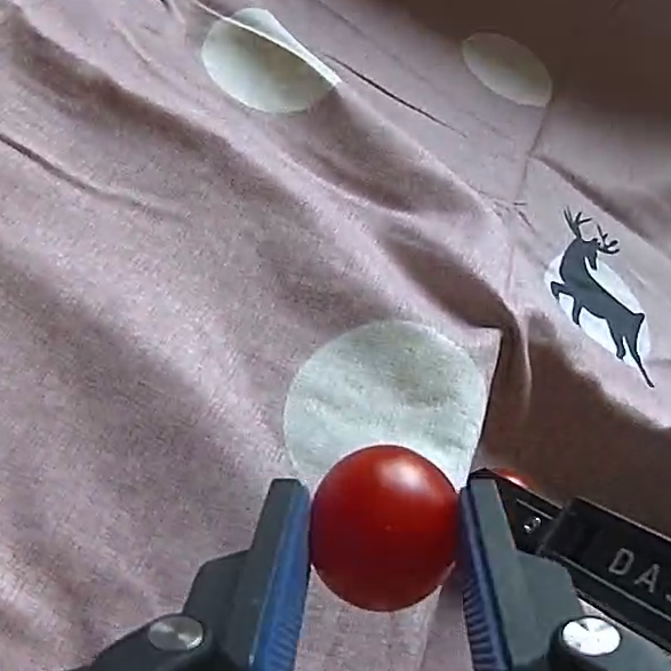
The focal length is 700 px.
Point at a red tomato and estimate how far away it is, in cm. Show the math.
Position in the image: (385, 510)
Endpoints: (379, 611), (387, 445)
Span in the image = sqrt((387 - 379)^2 + (611 - 445)^2) = 166 px
True span: about 3.0 cm
Depth = focal length * true span / span in the image = 700 * 3.0 / 166 = 12.7 cm
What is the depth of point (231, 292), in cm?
22.9
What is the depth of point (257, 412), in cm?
20.6
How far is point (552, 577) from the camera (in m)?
0.09
